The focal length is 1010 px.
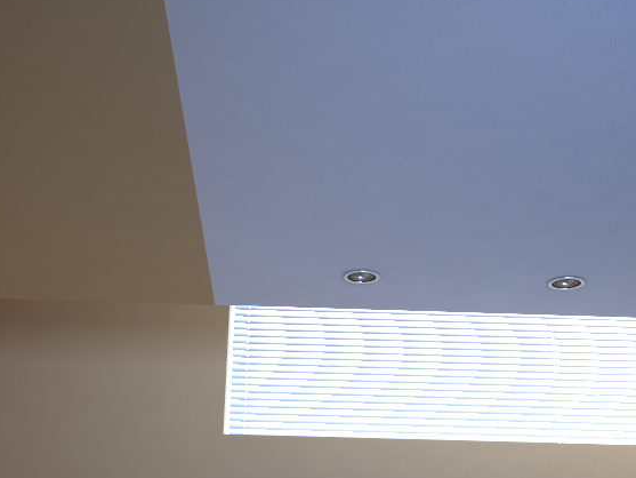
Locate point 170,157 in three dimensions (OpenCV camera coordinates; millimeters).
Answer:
(-660, -365, 4555)

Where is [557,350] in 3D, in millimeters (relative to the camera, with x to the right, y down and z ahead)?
(2032, 944, 8547)

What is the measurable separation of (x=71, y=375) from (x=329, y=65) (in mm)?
4861

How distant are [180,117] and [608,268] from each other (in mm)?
2753

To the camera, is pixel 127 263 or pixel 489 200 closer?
pixel 489 200

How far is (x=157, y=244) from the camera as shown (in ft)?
18.1

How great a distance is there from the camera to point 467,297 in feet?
20.5

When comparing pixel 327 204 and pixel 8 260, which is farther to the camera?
pixel 8 260

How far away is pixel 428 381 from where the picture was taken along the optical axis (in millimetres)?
8390

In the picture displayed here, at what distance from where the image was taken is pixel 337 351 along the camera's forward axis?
27.7 ft

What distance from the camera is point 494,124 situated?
166 inches

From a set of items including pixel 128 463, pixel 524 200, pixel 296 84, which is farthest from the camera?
pixel 128 463

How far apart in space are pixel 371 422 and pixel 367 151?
422 cm

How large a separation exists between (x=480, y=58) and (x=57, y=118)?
5.77 feet

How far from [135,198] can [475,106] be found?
179 centimetres

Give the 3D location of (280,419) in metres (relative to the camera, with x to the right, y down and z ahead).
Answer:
(-0.31, 1.47, 8.22)

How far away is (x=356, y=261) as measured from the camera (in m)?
5.70

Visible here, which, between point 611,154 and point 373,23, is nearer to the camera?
point 373,23

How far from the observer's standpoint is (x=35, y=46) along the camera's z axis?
12.3 feet

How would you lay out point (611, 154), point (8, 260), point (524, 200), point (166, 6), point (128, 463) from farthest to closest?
point (128, 463) > point (8, 260) > point (524, 200) > point (611, 154) > point (166, 6)

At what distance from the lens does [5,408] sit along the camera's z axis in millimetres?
7806

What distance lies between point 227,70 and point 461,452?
4794 millimetres

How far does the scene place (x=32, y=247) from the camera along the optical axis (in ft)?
18.4
